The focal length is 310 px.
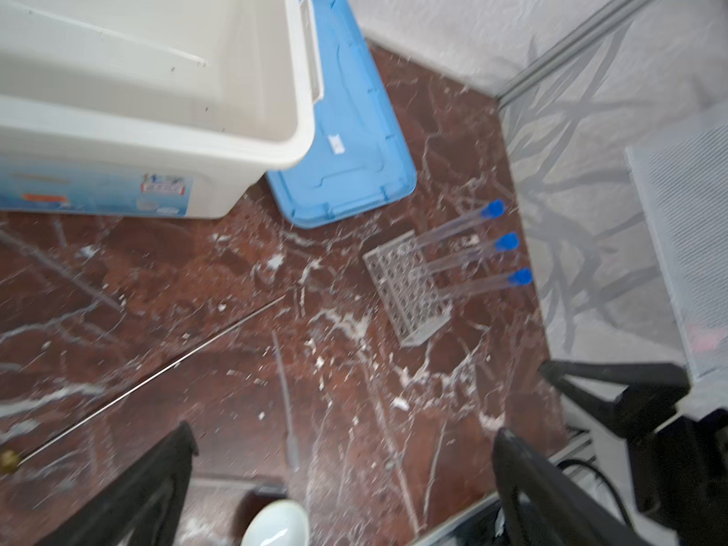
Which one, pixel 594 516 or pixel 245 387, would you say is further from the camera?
pixel 245 387

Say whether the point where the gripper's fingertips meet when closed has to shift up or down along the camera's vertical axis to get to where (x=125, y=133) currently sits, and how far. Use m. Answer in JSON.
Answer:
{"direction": "up", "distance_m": 0.115}

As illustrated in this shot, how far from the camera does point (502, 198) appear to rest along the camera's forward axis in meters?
0.666

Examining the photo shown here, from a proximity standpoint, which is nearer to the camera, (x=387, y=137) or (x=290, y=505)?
(x=290, y=505)

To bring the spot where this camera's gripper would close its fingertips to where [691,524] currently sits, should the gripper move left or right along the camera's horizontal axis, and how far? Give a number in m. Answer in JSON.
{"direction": "right", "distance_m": 0.192}

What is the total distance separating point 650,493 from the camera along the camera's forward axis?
0.677ft

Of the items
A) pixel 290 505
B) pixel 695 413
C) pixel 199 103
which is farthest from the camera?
pixel 199 103

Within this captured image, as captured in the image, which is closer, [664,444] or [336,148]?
[664,444]

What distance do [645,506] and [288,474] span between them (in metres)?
0.287

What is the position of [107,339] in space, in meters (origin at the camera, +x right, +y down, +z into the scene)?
(-0.228, 0.055, 0.254)

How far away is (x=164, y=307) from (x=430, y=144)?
19.36 inches

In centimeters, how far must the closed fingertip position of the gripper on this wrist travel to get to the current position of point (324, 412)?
28.4

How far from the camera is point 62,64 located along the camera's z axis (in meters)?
0.269

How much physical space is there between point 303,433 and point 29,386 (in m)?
0.242

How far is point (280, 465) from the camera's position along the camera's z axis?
0.318 metres

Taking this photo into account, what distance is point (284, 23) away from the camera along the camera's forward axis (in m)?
0.220

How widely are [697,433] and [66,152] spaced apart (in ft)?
1.364

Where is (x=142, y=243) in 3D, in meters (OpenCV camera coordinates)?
(-0.217, -0.027, 0.283)

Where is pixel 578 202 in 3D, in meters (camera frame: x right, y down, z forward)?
(0.447, -0.139, 0.678)

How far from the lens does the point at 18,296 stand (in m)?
0.227

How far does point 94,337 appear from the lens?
0.250 meters

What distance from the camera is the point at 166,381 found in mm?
274

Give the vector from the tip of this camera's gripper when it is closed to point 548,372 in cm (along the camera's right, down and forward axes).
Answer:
(14.6, 1.9, 14.9)

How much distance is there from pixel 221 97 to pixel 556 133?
0.695 meters

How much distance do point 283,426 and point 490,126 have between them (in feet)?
2.270

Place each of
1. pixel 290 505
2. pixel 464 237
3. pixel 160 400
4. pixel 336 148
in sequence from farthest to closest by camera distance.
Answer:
pixel 464 237 → pixel 336 148 → pixel 290 505 → pixel 160 400

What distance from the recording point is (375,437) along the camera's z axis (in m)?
0.388
